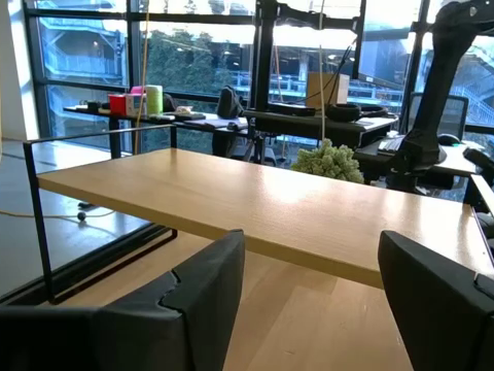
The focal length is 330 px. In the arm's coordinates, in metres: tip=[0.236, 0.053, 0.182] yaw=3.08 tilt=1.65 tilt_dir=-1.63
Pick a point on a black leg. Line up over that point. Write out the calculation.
Black leg: pixel (48, 289)
Where the gripper would land: below the picture
Error right in the picture ≈ -0.249 m
Error up in the picture ≈ 0.217 m
Picture right, in the arm's axes = (cos(yaw), sin(yaw)) = (cos(3.08), sin(3.08)) = (-0.998, 0.062)
Picture up, in the arm's axes = (-sin(yaw), cos(yaw)) = (-0.062, -0.998)
Move = error right × picture right + error up × picture up = -0.249 × (-0.998, 0.062) + 0.217 × (-0.062, -0.998) = (0.235, -0.232) m
Target = tip + move = (0.236, 0.053) + (0.235, -0.232) = (0.471, -0.179) m
Length of the move = √(0.235² + (-0.232)²) = 0.330 m
Lined up to begin with (within 0.02 m)? 0.330 ≥ 0.02, so no
